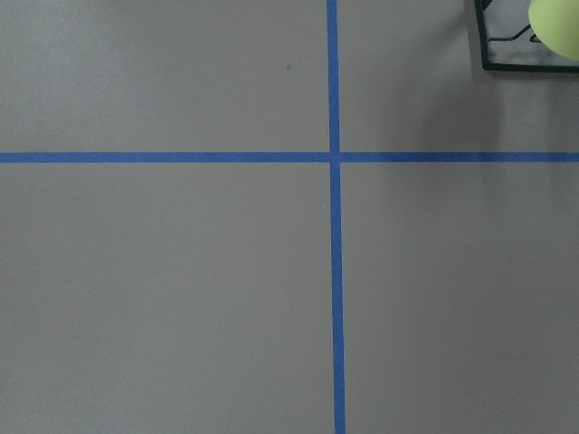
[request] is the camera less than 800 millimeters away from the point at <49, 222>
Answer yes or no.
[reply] Yes
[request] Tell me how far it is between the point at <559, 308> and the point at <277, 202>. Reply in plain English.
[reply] From the point at <559, 308> to the point at <277, 202> it is 291 millimeters.
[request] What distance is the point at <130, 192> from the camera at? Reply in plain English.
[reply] The distance between the lens and the point at <130, 192> is 405 millimeters.
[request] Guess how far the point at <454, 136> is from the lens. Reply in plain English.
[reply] From the lens, the point at <454, 136> is about 416 millimeters away.
